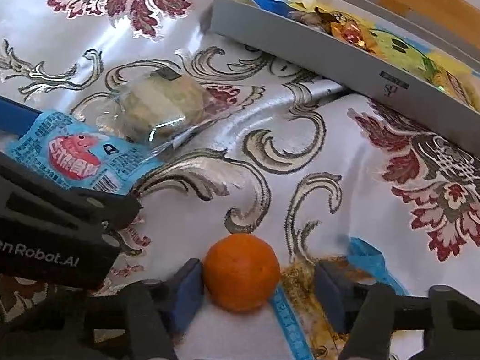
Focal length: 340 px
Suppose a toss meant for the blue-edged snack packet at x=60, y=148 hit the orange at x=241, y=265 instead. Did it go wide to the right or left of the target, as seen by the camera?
Right
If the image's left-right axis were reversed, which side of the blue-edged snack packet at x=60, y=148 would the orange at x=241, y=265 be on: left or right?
Left
